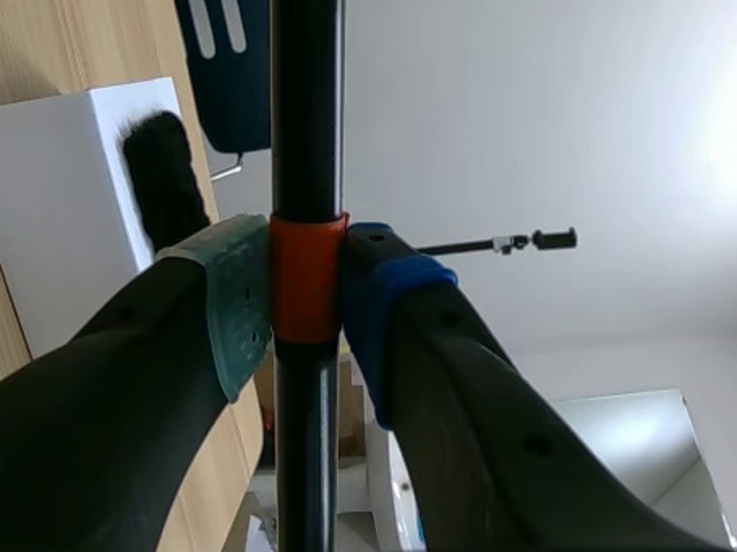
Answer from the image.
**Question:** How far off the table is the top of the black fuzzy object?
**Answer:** Around 9.0 cm

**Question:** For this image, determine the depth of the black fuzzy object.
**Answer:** Around 35.4 cm

